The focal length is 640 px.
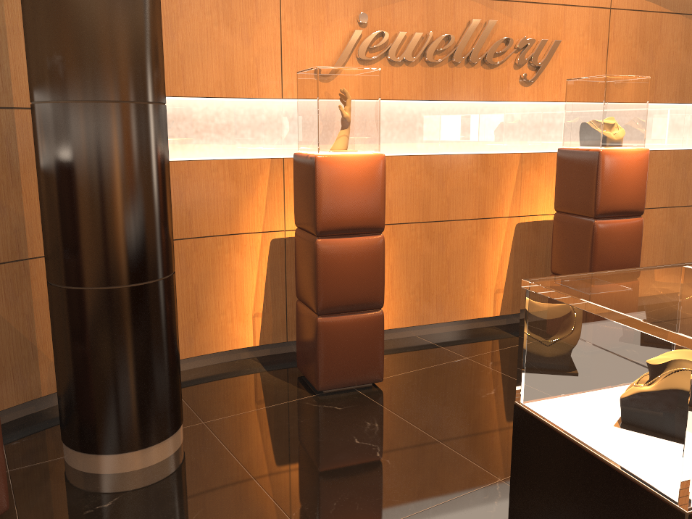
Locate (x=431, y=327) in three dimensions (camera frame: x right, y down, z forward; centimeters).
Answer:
(70, 55, 525)

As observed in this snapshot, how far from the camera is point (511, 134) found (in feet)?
16.8

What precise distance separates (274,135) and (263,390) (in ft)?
5.65

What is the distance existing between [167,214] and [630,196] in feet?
10.7

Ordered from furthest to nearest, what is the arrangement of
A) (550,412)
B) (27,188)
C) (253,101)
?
(253,101), (27,188), (550,412)

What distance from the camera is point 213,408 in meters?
3.87

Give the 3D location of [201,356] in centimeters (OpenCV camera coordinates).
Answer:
(-102, 68, 453)

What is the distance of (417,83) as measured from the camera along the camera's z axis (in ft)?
15.6

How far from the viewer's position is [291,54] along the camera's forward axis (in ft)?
14.3

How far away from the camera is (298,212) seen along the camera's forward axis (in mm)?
4080

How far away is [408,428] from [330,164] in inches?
61.7

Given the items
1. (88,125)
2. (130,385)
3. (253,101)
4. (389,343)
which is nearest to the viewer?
(88,125)

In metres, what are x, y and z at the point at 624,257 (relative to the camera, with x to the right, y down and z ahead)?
(2.02, -0.01, 4.70)

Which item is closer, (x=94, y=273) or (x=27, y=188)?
(x=94, y=273)

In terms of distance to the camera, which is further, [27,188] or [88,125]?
[27,188]

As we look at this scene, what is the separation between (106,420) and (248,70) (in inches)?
95.1

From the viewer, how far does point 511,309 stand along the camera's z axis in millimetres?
5437

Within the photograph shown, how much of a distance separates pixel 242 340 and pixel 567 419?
3.19 meters

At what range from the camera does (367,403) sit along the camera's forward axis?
12.9ft

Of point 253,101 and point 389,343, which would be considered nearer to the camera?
point 253,101

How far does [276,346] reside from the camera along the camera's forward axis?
4781 millimetres

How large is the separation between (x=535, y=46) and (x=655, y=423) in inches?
166

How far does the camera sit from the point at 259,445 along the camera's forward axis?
3.42m
